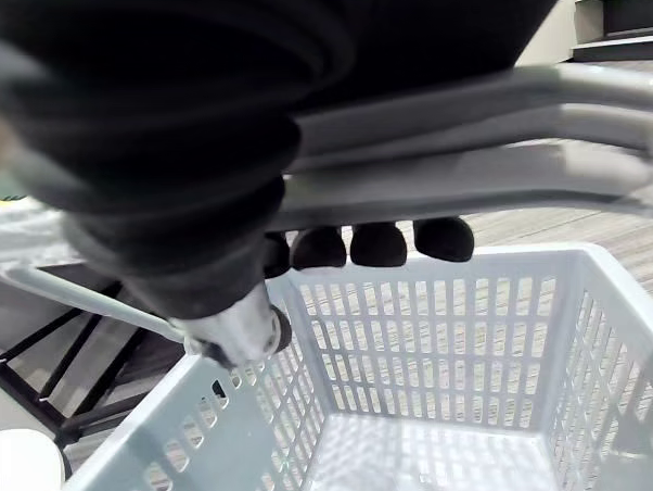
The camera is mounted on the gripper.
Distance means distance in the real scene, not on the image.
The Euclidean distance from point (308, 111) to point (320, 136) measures 0.005 m.
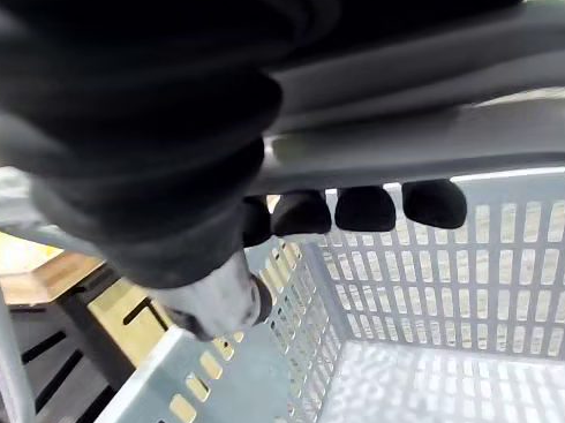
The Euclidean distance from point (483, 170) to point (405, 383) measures 0.316 m.
